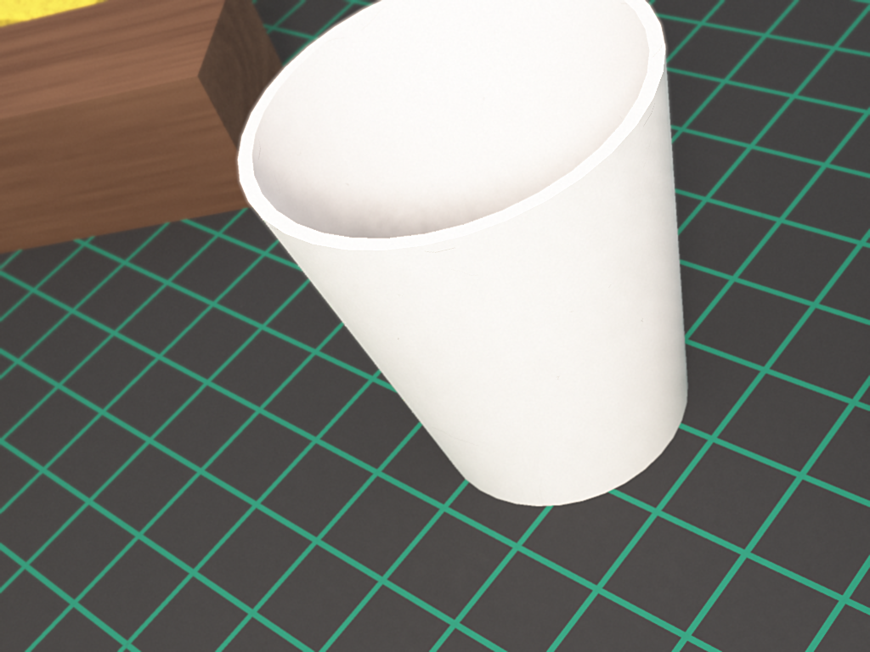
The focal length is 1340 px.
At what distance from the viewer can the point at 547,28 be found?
0.294 metres

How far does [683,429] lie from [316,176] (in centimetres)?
10.3

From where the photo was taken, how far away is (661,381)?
29.5 cm

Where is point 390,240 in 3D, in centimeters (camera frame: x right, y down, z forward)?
(-0.8, -1.5, 23.9)

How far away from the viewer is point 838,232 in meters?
0.341

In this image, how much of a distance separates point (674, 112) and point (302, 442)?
0.484 ft

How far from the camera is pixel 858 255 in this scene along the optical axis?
0.334 m

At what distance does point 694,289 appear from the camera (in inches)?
13.52

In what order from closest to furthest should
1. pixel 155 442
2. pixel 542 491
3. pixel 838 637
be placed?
pixel 838 637 → pixel 542 491 → pixel 155 442

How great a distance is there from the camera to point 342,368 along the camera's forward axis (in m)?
0.364

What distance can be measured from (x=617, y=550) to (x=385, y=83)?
0.384 feet

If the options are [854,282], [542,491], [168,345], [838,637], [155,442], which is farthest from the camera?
[168,345]

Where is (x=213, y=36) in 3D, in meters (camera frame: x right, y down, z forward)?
(-0.067, -0.088, 0.408)

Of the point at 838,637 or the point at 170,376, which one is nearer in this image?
the point at 838,637

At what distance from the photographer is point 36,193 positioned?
0.434 meters

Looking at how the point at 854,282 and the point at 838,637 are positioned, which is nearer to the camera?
the point at 838,637

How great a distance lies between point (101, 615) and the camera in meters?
0.331

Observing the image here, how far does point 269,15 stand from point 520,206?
0.995 feet

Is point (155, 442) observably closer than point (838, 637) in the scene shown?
No

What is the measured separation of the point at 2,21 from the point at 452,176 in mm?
257

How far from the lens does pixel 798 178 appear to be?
1.179ft

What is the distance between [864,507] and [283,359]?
163 millimetres

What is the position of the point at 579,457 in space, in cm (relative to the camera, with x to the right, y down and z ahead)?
(3.2, 2.9, 29.5)
